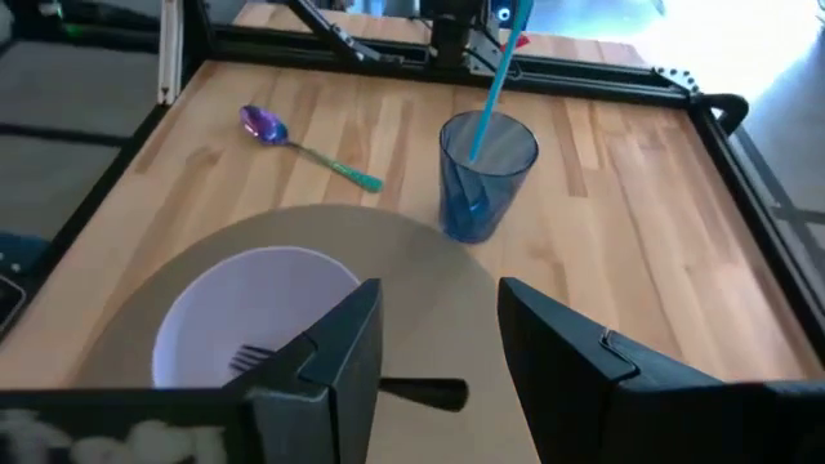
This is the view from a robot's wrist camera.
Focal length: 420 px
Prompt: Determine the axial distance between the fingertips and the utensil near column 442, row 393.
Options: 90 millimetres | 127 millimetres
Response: 90 millimetres

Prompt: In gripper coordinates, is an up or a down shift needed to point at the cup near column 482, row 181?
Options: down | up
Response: down

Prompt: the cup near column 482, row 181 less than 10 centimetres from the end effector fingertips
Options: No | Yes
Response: No

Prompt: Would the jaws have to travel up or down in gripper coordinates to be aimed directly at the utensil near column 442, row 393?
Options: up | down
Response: down

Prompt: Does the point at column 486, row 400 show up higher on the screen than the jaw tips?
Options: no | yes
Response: no

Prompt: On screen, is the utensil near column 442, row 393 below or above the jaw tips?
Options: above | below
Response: below

